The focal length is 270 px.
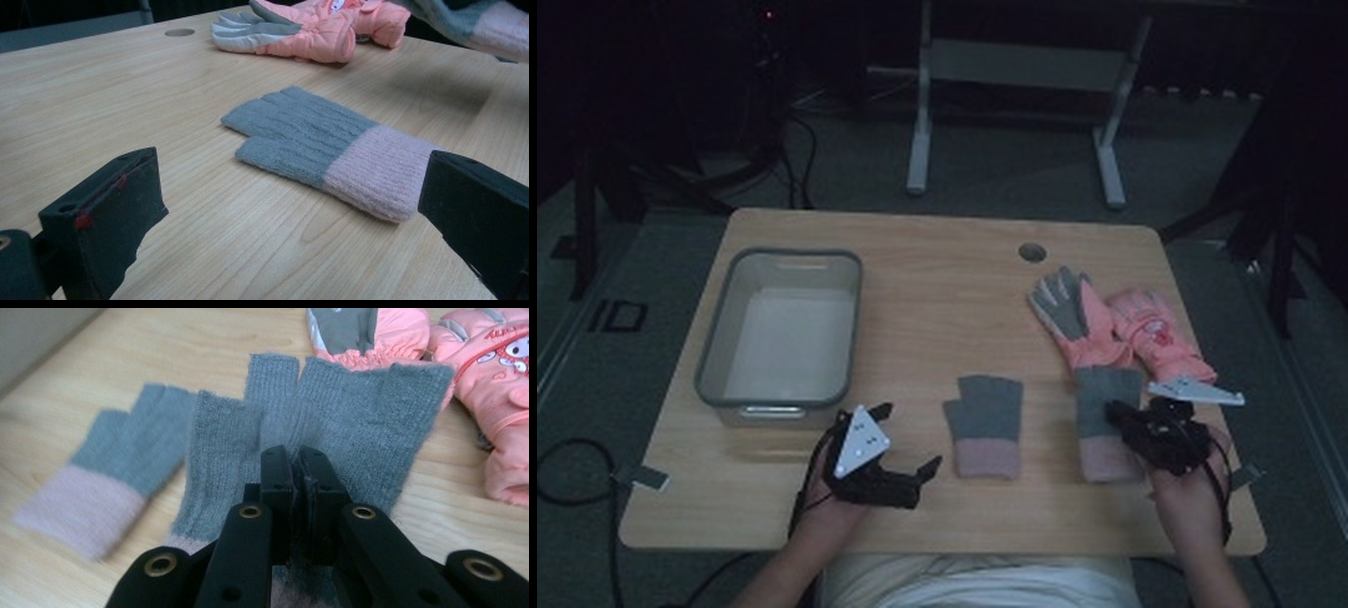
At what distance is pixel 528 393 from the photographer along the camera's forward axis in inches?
6.34

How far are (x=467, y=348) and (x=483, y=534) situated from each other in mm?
137

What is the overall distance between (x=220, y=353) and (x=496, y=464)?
257mm

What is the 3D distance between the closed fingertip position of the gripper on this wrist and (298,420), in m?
0.030

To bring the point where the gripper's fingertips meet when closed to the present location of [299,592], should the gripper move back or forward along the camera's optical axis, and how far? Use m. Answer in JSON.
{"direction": "back", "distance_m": 0.023}

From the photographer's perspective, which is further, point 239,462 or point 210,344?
point 210,344

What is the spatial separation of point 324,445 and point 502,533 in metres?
0.139

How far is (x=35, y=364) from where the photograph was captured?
31.1 centimetres

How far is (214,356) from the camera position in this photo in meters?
0.292

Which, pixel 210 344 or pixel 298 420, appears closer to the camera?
pixel 298 420

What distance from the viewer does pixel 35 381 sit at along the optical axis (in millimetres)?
301

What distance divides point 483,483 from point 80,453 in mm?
307

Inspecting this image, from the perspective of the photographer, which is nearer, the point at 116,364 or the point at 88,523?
the point at 88,523

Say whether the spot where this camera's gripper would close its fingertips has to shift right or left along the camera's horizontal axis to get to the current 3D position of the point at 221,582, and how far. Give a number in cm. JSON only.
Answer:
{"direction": "left", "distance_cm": 1.7}

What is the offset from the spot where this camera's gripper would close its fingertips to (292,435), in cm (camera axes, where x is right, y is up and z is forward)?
(0.5, 1.7, 1.5)

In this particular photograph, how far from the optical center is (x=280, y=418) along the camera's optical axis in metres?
0.134

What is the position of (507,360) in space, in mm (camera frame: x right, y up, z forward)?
(170, 68, 188)

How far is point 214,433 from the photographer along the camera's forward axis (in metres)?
0.136

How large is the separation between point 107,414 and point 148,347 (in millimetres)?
111

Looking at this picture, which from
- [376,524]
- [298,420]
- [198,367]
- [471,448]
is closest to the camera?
[376,524]

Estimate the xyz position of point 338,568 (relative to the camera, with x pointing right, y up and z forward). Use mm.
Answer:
(20, -30, 72)

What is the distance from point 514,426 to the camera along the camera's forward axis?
160mm

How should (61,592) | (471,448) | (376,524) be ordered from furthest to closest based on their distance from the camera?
(471,448), (61,592), (376,524)

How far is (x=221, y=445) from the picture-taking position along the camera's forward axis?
5.26 inches

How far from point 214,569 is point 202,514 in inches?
2.78

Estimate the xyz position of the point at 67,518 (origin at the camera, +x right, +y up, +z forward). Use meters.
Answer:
(-0.136, -0.042, 0.187)

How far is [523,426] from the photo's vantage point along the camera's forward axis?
0.156 meters
